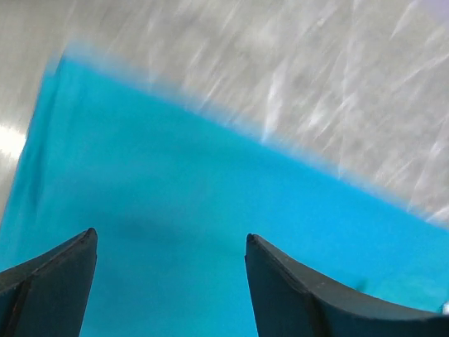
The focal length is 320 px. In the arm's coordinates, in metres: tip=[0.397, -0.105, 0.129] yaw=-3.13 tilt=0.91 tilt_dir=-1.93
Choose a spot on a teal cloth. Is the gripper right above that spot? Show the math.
Teal cloth: at (172, 188)
Where the gripper would land: (114, 216)
Error right in the image ≈ 0.048 m
Error up in the image ≈ 0.021 m
Image right, in the arm's axes = (cos(yaw), sin(yaw)) = (cos(-3.13), sin(-3.13)) = (-1.000, -0.012)
Image up, in the arm's axes = (-sin(yaw), cos(yaw)) = (0.012, -1.000)
Move = error right × image right + error up × image up = 0.048 × (-1.000, -0.012) + 0.021 × (0.012, -1.000) = (-0.048, -0.022) m
New position = tip + move = (0.397, -0.105) + (-0.048, -0.022) = (0.349, -0.127) m
Distance to move = √((-0.048)² + (-0.022)²) = 0.053 m
Lined up (within 0.02 m)? 0.053 ≥ 0.02, so no
